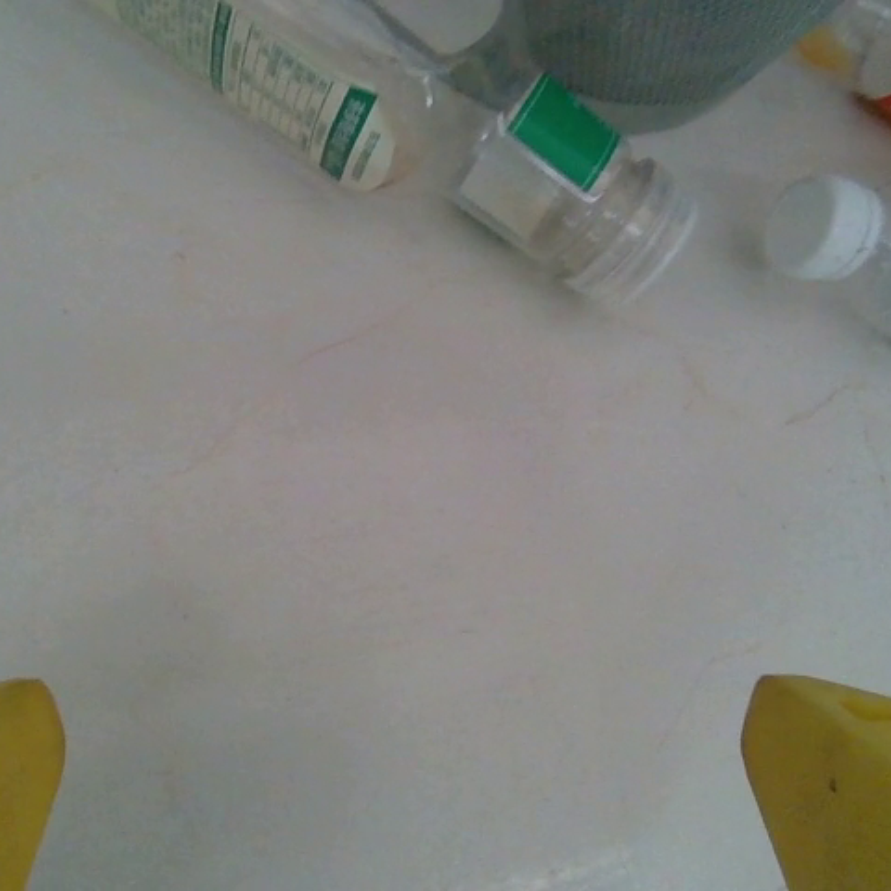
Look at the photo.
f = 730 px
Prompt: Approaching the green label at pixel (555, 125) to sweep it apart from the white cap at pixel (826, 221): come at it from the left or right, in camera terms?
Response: Right

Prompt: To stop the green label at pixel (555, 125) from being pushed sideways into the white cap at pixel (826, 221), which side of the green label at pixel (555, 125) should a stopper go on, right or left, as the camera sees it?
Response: Right

